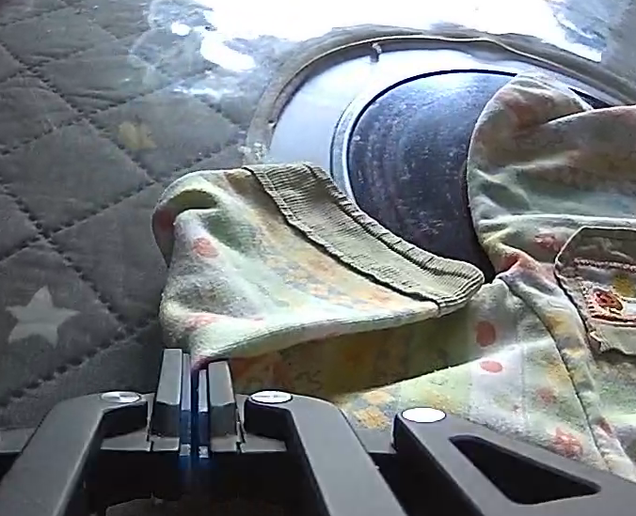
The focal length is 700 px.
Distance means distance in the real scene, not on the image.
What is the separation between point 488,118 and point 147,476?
0.912 feet

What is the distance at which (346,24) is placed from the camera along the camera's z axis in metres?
0.411

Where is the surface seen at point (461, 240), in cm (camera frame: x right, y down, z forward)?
(6.1, -0.7, 29.1)

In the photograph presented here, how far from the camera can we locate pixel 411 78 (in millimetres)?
383

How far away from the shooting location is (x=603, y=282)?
0.902 ft

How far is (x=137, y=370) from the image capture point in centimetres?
21.3

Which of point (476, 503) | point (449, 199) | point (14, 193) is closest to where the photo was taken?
point (476, 503)

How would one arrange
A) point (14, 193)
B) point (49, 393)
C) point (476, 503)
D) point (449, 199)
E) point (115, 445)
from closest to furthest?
1. point (476, 503)
2. point (115, 445)
3. point (49, 393)
4. point (14, 193)
5. point (449, 199)

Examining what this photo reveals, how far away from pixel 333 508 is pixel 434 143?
0.283 m

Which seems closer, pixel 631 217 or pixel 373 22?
pixel 631 217

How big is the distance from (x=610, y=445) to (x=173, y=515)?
5.30 inches

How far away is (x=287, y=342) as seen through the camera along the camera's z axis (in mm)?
183

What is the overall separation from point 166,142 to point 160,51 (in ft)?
0.268

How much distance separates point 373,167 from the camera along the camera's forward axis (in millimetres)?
317

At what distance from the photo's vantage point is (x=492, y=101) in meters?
0.344

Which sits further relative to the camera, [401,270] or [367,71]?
[367,71]

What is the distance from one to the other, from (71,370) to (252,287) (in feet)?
0.213

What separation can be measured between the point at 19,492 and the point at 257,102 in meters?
0.280

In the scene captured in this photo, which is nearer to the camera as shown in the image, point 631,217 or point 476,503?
point 476,503

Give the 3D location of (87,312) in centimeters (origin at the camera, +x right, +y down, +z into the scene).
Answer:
(-7.7, 1.9, 22.5)

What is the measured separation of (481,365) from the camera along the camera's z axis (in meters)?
0.218

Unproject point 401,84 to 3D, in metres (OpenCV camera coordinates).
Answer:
(0.048, -0.095, 0.377)

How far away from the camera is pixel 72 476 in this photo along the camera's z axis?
0.078 m
